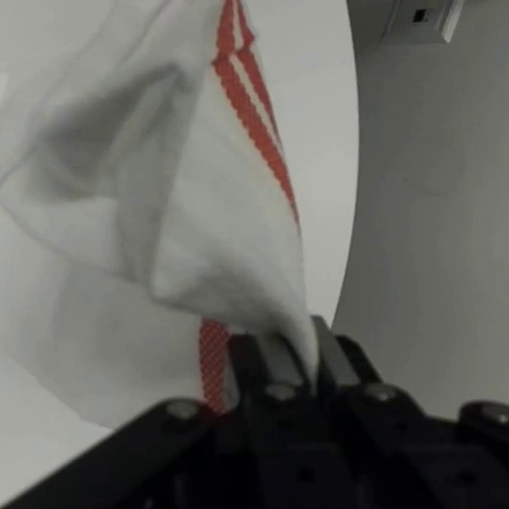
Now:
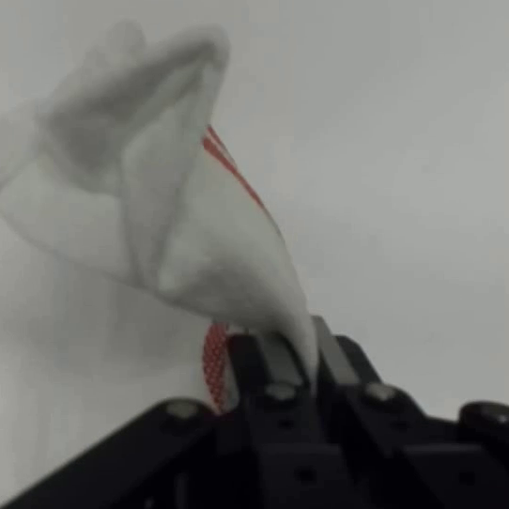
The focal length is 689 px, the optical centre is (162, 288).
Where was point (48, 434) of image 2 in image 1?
out of view
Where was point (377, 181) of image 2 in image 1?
hidden
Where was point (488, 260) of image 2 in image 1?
hidden
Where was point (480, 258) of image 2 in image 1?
hidden
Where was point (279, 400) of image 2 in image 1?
on the gripper
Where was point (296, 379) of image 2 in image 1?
on the gripper
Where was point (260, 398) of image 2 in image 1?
on the gripper
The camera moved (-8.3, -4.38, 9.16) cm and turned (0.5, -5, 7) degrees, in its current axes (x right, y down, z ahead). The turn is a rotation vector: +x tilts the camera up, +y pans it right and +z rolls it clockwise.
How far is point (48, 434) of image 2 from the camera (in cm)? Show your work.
In image 1: out of view, so can't triangulate
Depth ≈ 33.4 cm
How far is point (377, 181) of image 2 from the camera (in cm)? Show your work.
In image 1: hidden, so can't triangulate
Depth ≈ 39.0 cm
